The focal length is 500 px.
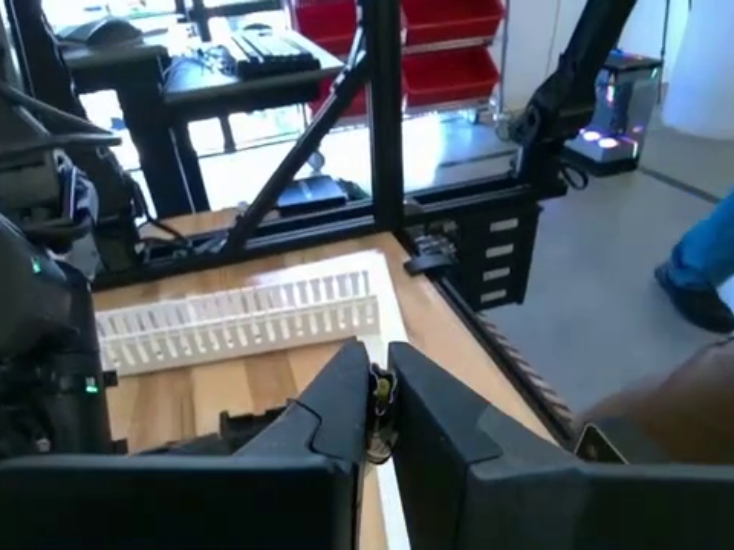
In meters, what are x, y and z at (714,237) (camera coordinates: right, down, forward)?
(0.959, -0.103, 1.430)

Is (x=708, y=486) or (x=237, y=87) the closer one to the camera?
(x=708, y=486)

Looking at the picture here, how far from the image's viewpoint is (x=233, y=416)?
41.9cm

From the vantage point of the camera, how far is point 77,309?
0.255 m

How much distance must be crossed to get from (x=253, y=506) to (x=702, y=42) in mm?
2783

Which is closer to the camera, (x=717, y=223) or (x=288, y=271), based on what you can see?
(x=288, y=271)

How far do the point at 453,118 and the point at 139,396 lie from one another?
8.823 feet

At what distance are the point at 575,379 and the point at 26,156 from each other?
4.336 ft

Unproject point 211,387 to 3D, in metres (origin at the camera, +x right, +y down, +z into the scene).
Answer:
(-0.150, 0.108, 0.464)

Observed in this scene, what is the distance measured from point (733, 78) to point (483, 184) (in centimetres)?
211.4

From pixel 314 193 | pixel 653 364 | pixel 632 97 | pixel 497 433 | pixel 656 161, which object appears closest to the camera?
pixel 497 433

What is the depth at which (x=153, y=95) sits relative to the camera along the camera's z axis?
2.578 ft

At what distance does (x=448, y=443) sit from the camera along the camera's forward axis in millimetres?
64

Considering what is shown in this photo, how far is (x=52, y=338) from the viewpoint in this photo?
234mm

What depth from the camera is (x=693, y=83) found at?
7.496ft

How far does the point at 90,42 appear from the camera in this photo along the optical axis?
0.775m

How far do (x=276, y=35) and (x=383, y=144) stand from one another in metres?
0.548

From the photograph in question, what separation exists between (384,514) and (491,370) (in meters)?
0.171

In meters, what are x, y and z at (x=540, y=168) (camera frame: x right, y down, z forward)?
(0.237, -0.146, 0.699)

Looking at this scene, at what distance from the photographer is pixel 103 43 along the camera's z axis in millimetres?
780

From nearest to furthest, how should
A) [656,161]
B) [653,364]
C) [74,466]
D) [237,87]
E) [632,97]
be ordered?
[74,466], [237,87], [653,364], [632,97], [656,161]

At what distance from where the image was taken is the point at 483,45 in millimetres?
2412
